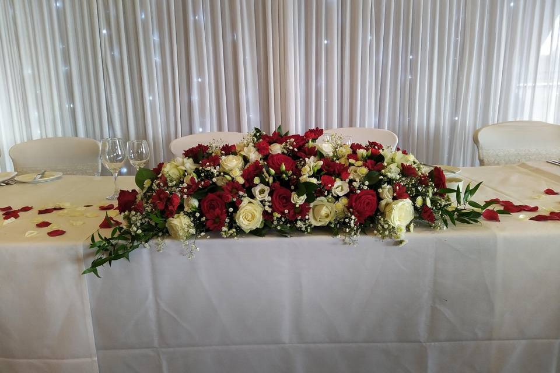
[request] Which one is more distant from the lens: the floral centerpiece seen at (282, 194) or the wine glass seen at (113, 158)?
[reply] wine glass
